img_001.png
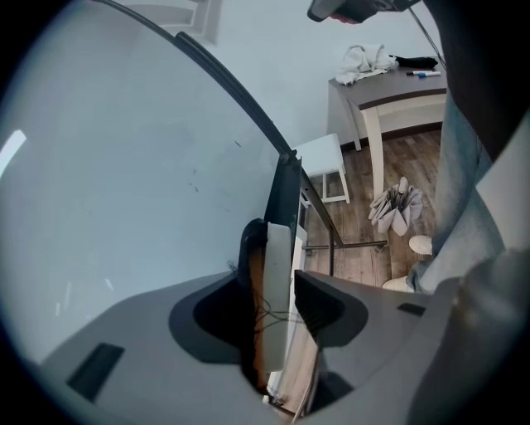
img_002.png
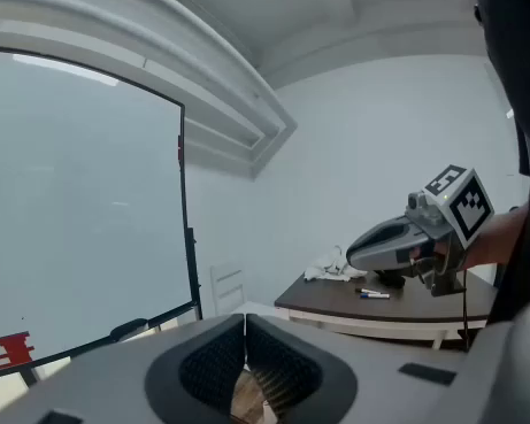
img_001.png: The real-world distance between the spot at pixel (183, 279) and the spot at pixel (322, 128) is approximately 142 centimeters.
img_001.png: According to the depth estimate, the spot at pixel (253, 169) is 17 centimeters from the camera.
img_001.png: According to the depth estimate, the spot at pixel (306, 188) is 35 centimeters from the camera.
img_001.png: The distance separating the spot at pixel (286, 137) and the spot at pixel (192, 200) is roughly 130 centimeters.
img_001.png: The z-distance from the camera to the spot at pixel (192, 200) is 10 centimeters.
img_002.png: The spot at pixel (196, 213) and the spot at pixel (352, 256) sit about 108 centimeters from each other.
